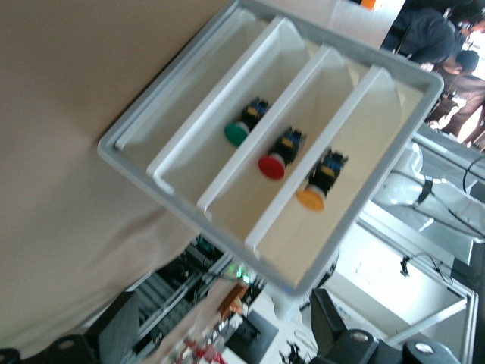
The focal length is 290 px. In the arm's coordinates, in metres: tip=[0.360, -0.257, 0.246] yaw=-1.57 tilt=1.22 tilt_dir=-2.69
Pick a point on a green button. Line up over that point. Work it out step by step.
Green button: at (237, 133)
Where the gripper would land: left of the image
Offset right in the image: about 0.176 m
Offset up in the image: about -0.151 m
Image right, in the arm's axes = (cos(yaw), sin(yaw)) = (cos(-1.57), sin(-1.57)) = (0.001, -1.000)
Image up, in the arm's axes = (-sin(yaw), cos(yaw)) = (1.000, 0.001)
Move = offset right * image right + offset up * image up = 0.176 * (0.001, -1.000) + (-0.151) * (1.000, 0.001) = (-0.151, -0.176) m
New position = tip + move = (0.360, -0.257) + (-0.151, -0.176) = (0.209, -0.433) m
Distance to move = sqrt((-0.151)^2 + (-0.176)^2) = 0.232 m
Lined up to begin with (within 0.02 m)? 0.232 >= 0.02, so no
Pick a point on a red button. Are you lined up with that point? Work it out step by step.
Red button: at (271, 165)
Where the gripper would land: left of the image
Offset right in the image: about 0.169 m
Offset up in the image: about -0.160 m
Image right, in the arm's axes = (cos(yaw), sin(yaw)) = (cos(-1.57), sin(-1.57)) = (0.001, -1.000)
Image up, in the arm's axes = (-sin(yaw), cos(yaw)) = (1.000, 0.001)
Move = offset right * image right + offset up * image up = 0.169 * (0.001, -1.000) + (-0.160) * (1.000, 0.001) = (-0.160, -0.169) m
New position = tip + move = (0.360, -0.257) + (-0.160, -0.169) = (0.200, -0.426) m
Distance to move = sqrt((-0.160)^2 + (-0.169)^2) = 0.233 m
Lined up (within 0.02 m)? 0.233 >= 0.02, so no
